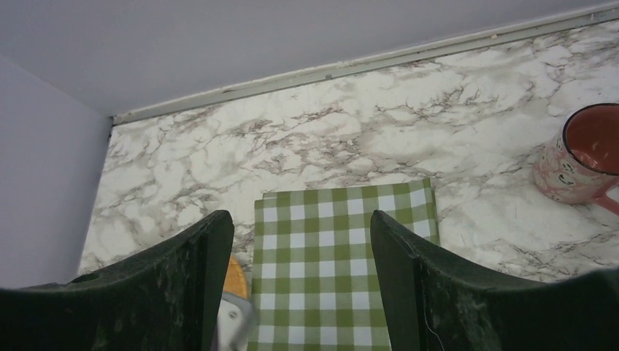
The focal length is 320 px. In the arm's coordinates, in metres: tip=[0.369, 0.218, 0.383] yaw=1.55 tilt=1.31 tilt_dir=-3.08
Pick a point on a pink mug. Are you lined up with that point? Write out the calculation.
Pink mug: at (577, 164)
Spot straight below the gripper: (388, 287)
Gap right in the picture ≈ 0.228 m
Gap up in the picture ≈ 0.109 m
Picture right, in the arm's axes = (cos(yaw), sin(yaw)) = (cos(1.55), sin(1.55)) = (0.021, 1.000)
Picture up, in the arm's axes = (-sin(yaw), cos(yaw)) = (-1.000, 0.021)
Move = gap right · picture right + gap up · picture up = 0.228 · (0.021, 1.000) + 0.109 · (-1.000, 0.021) = (-0.104, 0.230) m
Goal = tip + move = (0.369, 0.218) + (-0.104, 0.230) = (0.265, 0.448) m
Distance to move = √((-0.104)² + 0.230²) = 0.252 m
Lined up (within 0.02 m)? 0.252 ≥ 0.02, so no
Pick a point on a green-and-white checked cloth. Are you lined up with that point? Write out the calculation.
Green-and-white checked cloth: at (314, 283)
Spot straight below the gripper: (388, 287)
Gap right in the picture ≈ -0.113 m
Gap up in the picture ≈ 0.010 m
Picture right, in the arm's axes = (cos(yaw), sin(yaw)) = (cos(1.55), sin(1.55)) = (0.021, 1.000)
Picture up, in the arm's axes = (-sin(yaw), cos(yaw)) = (-1.000, 0.021)
Move = gap right · picture right + gap up · picture up = -0.113 · (0.021, 1.000) + 0.010 · (-1.000, 0.021) = (-0.012, -0.113) m
Goal = tip + move = (0.369, 0.218) + (-0.012, -0.113) = (0.357, 0.105) m
Distance to move = √((-0.012)² + (-0.113)²) = 0.114 m
Lined up (within 0.02 m)? 0.114 ≥ 0.02, so no
